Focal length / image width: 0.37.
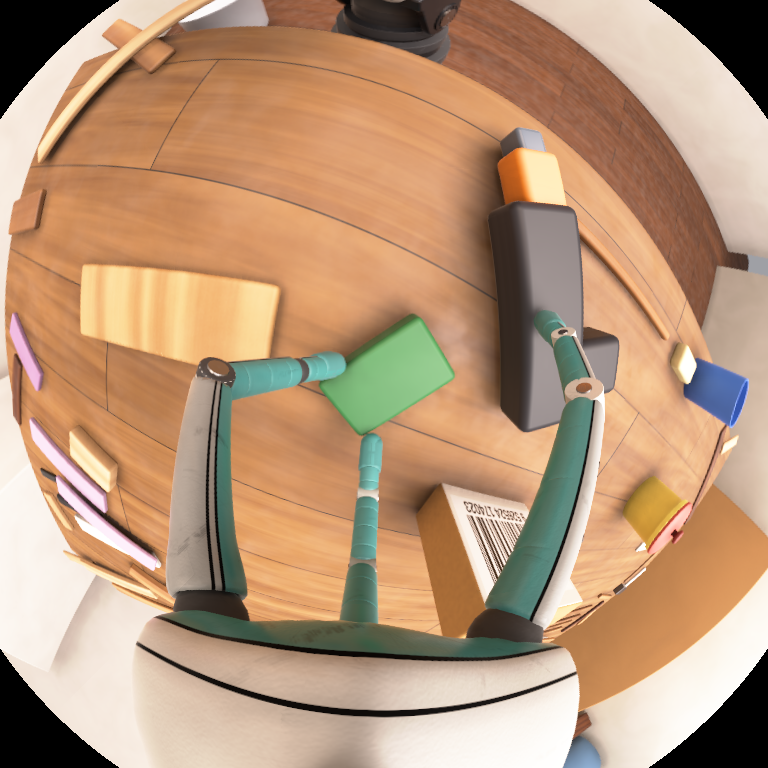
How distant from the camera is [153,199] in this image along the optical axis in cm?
13.6

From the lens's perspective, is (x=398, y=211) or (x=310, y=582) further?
(x=310, y=582)

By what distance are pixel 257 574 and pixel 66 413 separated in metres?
0.34

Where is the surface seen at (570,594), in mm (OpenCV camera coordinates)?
(155, 175, 150)

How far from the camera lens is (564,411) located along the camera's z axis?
75 millimetres

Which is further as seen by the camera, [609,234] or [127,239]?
[609,234]

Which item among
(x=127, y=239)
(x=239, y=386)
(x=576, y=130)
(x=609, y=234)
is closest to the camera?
(x=239, y=386)

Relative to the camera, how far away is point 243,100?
116mm

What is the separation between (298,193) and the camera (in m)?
0.15

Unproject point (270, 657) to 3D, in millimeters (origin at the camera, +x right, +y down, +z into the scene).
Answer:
(-11, 26, 16)

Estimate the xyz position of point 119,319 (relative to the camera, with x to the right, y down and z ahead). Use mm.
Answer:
(-224, -55, 158)

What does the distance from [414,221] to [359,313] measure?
7.5 cm

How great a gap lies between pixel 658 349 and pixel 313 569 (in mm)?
501

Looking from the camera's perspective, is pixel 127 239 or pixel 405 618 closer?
pixel 127 239

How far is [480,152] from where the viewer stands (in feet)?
0.49

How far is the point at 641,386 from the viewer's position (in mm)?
234

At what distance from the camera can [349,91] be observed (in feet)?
0.41

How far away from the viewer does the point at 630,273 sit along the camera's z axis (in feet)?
0.61

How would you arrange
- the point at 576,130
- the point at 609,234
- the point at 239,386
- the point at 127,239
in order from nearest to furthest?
the point at 239,386, the point at 127,239, the point at 609,234, the point at 576,130

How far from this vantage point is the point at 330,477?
0.24 meters

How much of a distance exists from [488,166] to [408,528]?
1.105 ft

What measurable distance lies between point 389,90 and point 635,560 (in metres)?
1.10

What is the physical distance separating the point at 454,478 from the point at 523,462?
0.07m
